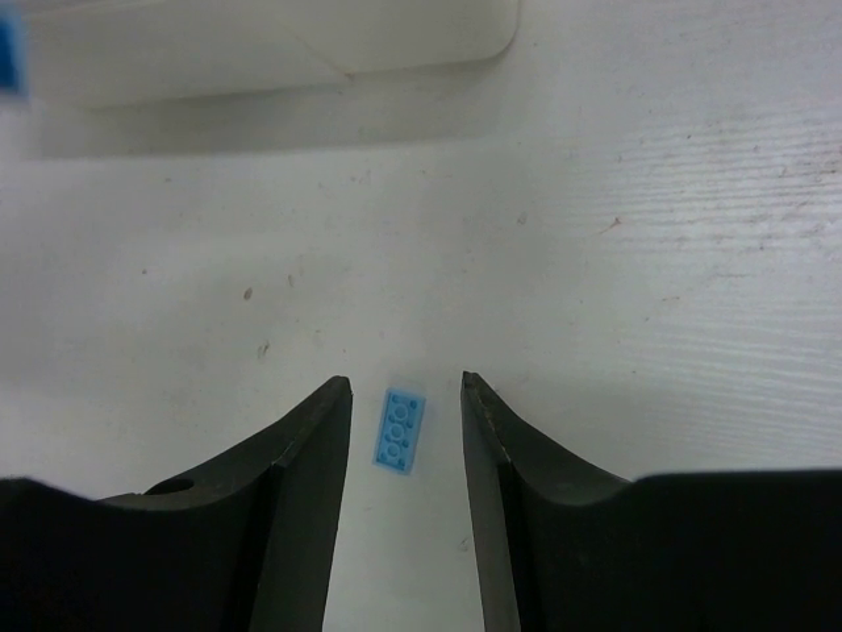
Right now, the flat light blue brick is 63mm from the gripper tips.
